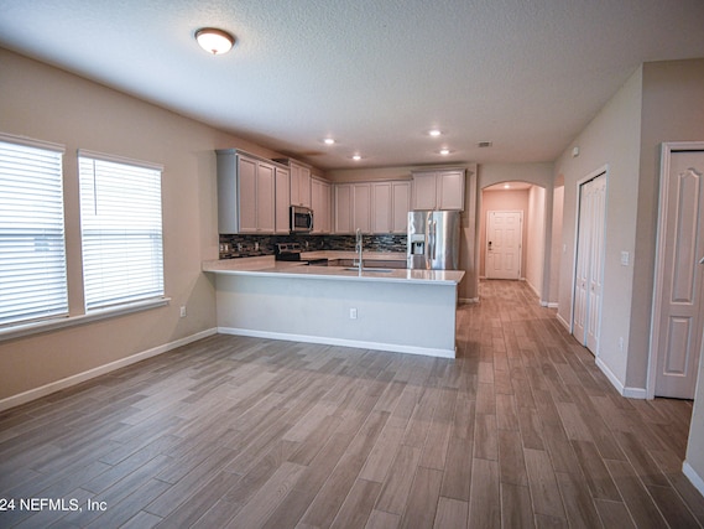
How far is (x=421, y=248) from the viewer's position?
6727 mm

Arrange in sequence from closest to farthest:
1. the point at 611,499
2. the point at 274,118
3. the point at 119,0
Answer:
the point at 611,499 → the point at 119,0 → the point at 274,118

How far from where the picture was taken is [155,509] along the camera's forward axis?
1.79 m

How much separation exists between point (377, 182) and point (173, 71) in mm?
4544

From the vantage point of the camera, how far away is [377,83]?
3.26 metres

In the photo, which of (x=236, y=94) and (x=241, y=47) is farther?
(x=236, y=94)

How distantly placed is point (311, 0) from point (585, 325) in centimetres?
441

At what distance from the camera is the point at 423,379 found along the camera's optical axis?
3313 millimetres

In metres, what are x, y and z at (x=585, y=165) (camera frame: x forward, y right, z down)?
(4.31, 2.91, -1.23)

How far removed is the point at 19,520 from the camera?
1748 mm

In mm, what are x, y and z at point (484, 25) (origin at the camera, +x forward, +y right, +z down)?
(2295, 870, -1564)

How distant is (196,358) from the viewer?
394 cm

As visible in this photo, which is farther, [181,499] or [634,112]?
[634,112]

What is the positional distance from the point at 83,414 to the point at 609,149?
5.15 metres

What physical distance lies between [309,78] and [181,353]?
3217 mm

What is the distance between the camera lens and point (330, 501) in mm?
1811

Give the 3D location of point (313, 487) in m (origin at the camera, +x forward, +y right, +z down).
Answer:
(1.91, -0.20, 1.19)

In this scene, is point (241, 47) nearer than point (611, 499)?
No

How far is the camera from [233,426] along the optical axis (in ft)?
8.32

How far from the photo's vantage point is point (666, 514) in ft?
5.44

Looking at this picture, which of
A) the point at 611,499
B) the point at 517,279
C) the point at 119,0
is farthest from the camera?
the point at 517,279

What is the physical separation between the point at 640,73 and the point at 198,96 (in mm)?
3954

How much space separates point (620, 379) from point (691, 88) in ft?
7.96
